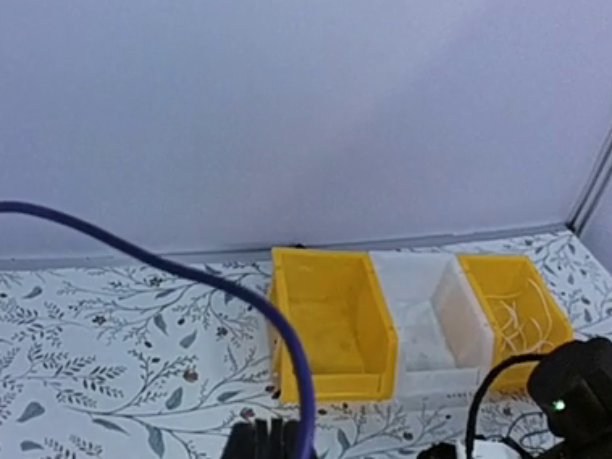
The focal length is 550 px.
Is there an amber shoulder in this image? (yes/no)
no

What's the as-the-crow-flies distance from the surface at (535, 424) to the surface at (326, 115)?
around 18.0 in

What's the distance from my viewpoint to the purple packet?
I can't see the purple packet here.

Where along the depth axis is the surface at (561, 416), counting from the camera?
around 14.3 in

